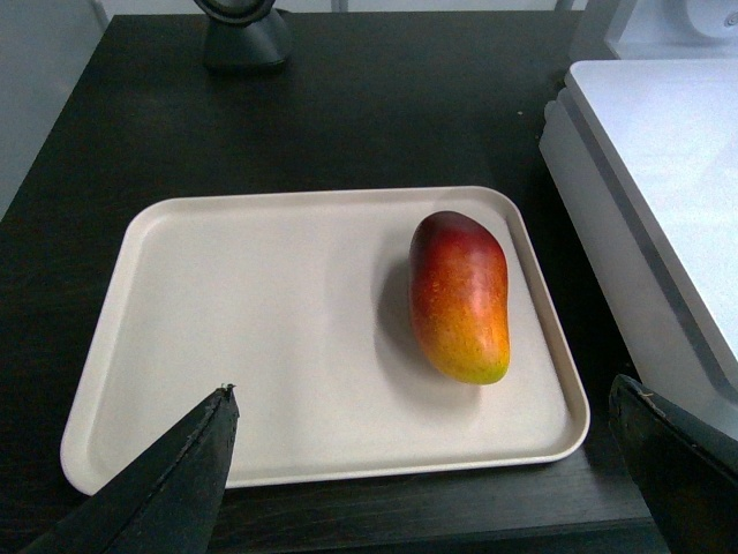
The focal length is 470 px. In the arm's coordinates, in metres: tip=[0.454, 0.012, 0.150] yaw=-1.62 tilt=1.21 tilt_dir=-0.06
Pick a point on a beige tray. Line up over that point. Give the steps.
Beige tray: at (253, 312)
Where the gripper would land: (388, 546)
Gap right in the image ≈ -0.090 m
Gap up in the image ≈ 0.143 m
Image right, in the arm's axes = (cos(yaw), sin(yaw)) = (cos(-1.62), sin(-1.62)) = (-0.049, -0.999)
Image up, in the arm's axes = (-sin(yaw), cos(yaw)) = (0.999, -0.049)
Move = gap right × image right + gap up × image up = -0.090 × (-0.049, -0.999) + 0.143 × (0.999, -0.049) = (0.147, 0.083) m
Target = tip + move = (0.454, 0.012) + (0.147, 0.083) = (0.601, 0.095) m
Length of the move = √(0.147² + 0.083²) = 0.169 m
Lined up before moving (within 0.02 m)? 0.169 ≥ 0.02, so no
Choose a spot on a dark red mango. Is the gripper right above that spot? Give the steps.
Dark red mango: at (459, 296)
Where the gripper would land: (388, 546)
Gap right in the image ≈ 0.040 m
Gap up in the image ≈ 0.114 m
Image right, in the arm's axes = (cos(yaw), sin(yaw)) = (cos(-1.62), sin(-1.62)) = (-0.049, -0.999)
Image up, in the arm's axes = (-sin(yaw), cos(yaw)) = (0.999, -0.049)
Move = gap right × image right + gap up × image up = 0.040 × (-0.049, -0.999) + 0.114 × (0.999, -0.049) = (0.112, -0.046) m
Target = tip + move = (0.454, 0.012) + (0.112, -0.046) = (0.566, -0.034) m
Length of the move = √(0.112² + (-0.046)²) = 0.121 m
Lined up (within 0.02 m)? 0.121 ≥ 0.02, so no
